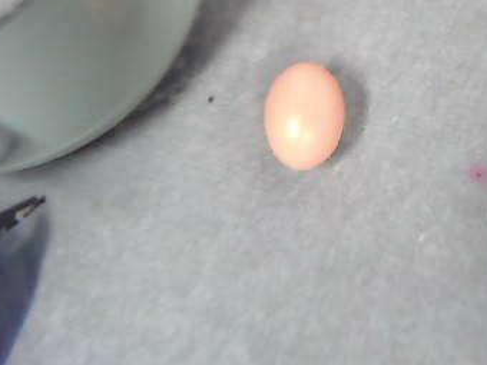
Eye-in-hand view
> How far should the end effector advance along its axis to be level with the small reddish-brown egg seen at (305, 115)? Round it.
19 cm.
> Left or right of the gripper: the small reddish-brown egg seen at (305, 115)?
Right.
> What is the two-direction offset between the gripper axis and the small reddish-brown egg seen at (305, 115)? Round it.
Right by 1 cm and down by 6 cm.
